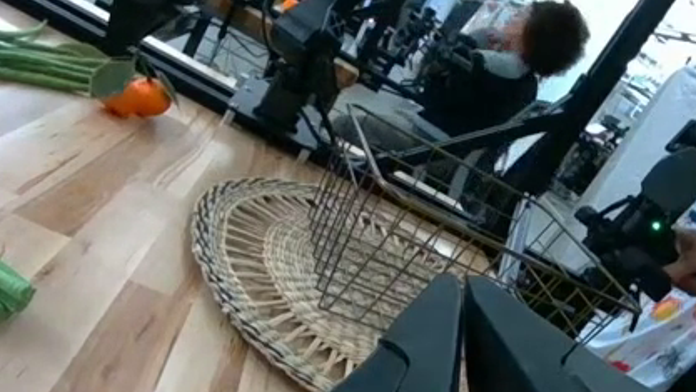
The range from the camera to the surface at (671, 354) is 94.2 inches.
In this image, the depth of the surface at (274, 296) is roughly 17.3 inches.
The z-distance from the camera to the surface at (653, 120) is 126.6 inches.
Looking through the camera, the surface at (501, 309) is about 3.3 inches away.
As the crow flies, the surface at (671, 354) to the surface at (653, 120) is 60.7 inches.
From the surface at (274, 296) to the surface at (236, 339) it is 2.6 inches.
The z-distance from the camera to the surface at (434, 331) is 3.0 inches.
